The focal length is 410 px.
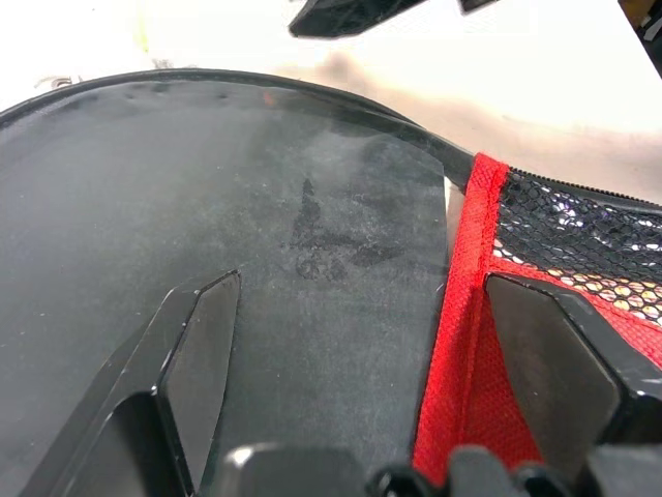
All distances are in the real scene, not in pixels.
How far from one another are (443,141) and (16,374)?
148mm

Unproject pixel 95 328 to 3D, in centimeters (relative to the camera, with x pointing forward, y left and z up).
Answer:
(10.3, 5.9, -1.9)

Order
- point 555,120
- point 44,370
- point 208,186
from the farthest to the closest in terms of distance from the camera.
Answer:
point 555,120 → point 208,186 → point 44,370

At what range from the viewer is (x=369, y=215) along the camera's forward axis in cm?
13.5

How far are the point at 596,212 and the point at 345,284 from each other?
82 millimetres

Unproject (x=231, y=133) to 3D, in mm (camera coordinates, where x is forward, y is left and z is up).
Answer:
(152, 37, 44)

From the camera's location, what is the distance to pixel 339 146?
0.501ft

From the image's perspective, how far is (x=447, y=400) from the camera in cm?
9.4

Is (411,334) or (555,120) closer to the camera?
(411,334)

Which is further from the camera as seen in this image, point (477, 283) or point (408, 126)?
point (408, 126)

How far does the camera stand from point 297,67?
22.4 cm

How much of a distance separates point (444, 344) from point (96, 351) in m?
0.086

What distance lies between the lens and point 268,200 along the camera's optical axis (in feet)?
0.443

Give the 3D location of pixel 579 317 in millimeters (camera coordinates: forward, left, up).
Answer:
(71, -44, -11)

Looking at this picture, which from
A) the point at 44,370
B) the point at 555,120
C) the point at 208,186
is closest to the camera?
the point at 44,370

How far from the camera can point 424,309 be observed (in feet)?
0.363

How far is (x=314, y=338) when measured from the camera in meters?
0.104

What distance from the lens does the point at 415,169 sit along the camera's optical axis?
0.149 meters

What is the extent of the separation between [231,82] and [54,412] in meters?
0.134

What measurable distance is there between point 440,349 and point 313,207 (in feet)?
0.201

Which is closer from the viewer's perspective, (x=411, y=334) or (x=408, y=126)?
(x=411, y=334)

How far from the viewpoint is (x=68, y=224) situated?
0.409 ft

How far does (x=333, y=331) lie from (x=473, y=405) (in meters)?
0.037
